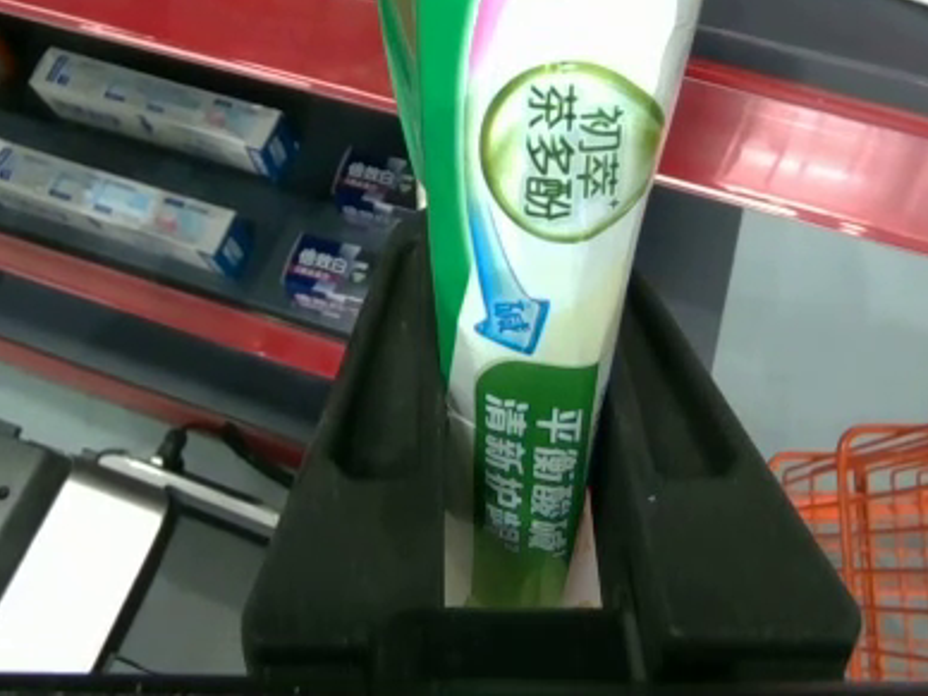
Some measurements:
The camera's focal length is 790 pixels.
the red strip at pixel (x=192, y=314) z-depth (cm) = 67
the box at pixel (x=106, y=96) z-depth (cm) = 66
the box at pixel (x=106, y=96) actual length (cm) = 23
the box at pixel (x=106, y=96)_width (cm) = 5
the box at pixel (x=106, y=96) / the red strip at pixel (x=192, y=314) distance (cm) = 20
